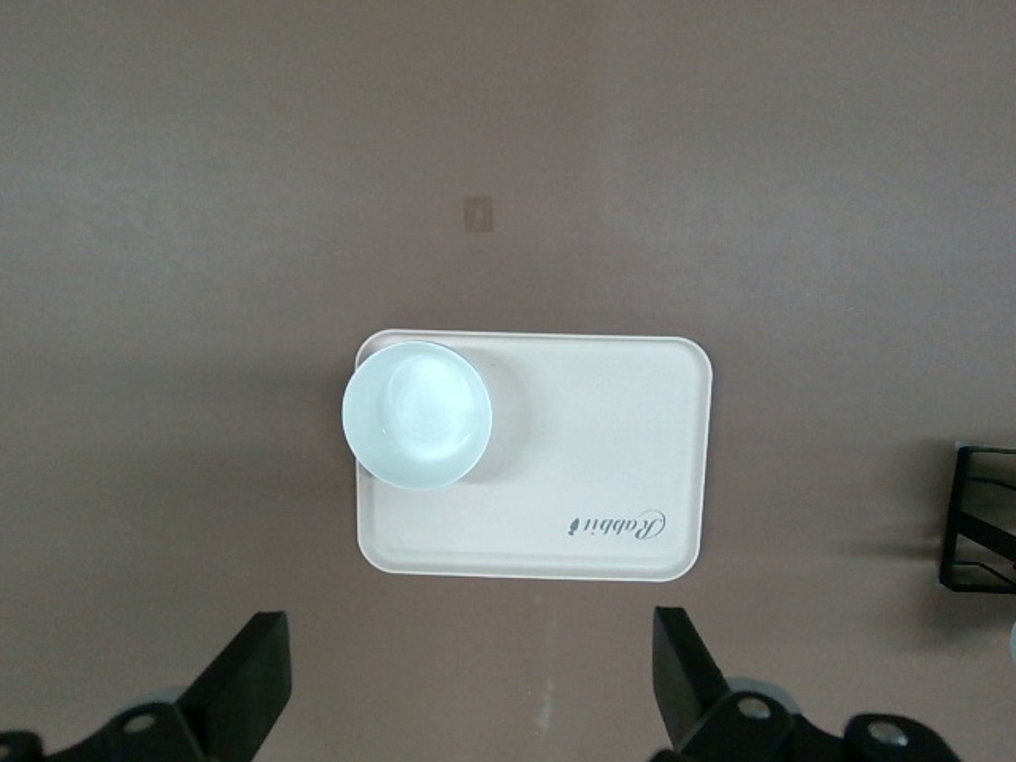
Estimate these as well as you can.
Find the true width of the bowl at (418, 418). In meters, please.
Probably around 0.119 meters.
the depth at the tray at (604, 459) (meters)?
Its depth is about 0.545 meters.
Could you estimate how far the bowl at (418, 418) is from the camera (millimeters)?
530 millimeters from the camera.
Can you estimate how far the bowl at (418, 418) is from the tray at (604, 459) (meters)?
Somewhere around 0.167 meters.
